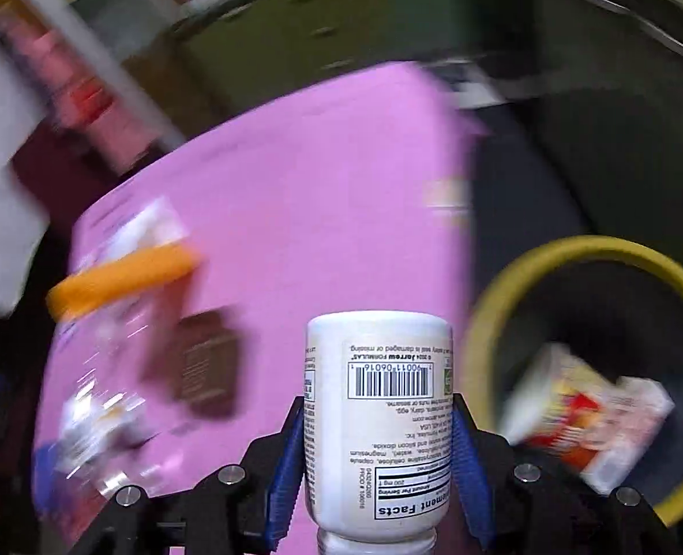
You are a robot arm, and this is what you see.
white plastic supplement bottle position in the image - (379, 402)
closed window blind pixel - Not found
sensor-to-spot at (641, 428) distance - 207 mm
